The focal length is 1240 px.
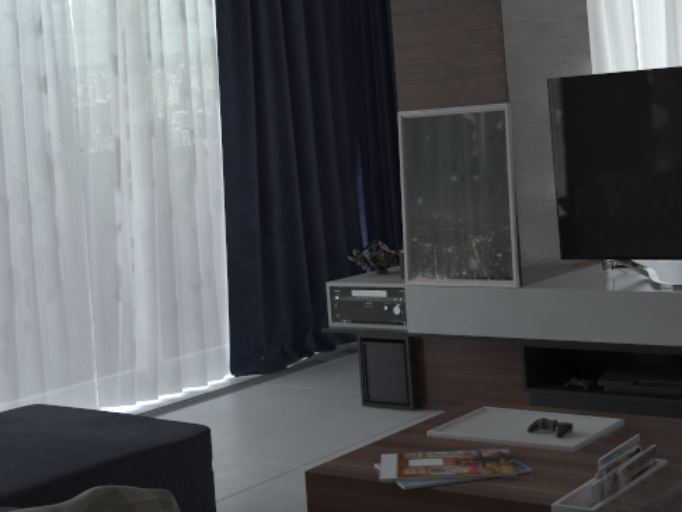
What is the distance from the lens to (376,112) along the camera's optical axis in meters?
6.82

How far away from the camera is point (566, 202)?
4837 mm

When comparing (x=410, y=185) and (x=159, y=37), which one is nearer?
(x=410, y=185)

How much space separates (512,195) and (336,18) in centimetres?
228

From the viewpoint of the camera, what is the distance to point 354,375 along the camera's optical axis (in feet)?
19.5

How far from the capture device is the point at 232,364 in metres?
6.08

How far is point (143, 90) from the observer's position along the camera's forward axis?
216 inches

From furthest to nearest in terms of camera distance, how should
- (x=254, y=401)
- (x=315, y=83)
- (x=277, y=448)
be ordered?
1. (x=315, y=83)
2. (x=254, y=401)
3. (x=277, y=448)

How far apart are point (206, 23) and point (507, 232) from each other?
195 cm

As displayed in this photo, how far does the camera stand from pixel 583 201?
15.7ft

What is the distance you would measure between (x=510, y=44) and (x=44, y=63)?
1.88 metres

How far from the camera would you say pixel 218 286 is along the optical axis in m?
6.00

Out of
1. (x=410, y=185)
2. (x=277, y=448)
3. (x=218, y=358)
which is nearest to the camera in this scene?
(x=277, y=448)

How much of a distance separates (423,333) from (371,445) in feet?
6.03

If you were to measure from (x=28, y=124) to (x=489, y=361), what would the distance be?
6.82ft

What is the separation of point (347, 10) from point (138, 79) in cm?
172

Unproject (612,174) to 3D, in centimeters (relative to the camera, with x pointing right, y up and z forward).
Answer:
(102, 31, 472)

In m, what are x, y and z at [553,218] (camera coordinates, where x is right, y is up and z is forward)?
(0.85, 0.16, 5.06)

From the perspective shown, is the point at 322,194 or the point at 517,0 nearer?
the point at 517,0

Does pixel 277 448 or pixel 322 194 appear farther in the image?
pixel 322 194

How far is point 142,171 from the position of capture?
18.1 ft

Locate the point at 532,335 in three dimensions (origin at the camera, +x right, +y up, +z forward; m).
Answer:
(0.71, -0.29, 4.77)

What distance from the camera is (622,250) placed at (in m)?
4.73
